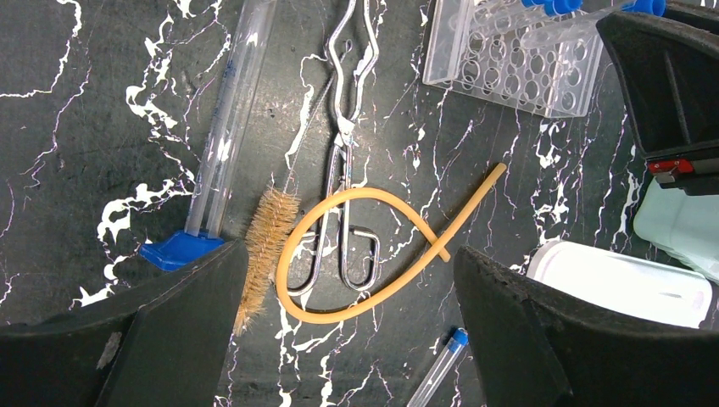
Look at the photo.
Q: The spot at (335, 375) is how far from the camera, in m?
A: 0.291 m
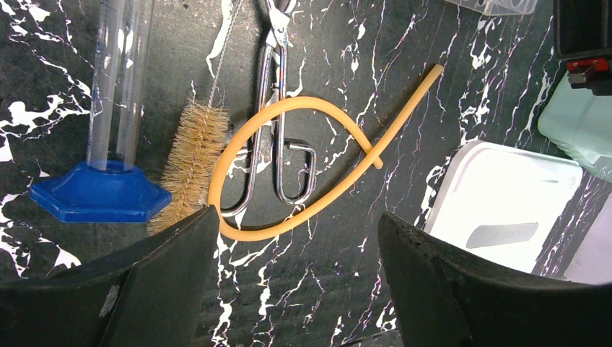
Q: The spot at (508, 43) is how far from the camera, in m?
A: 0.284 m
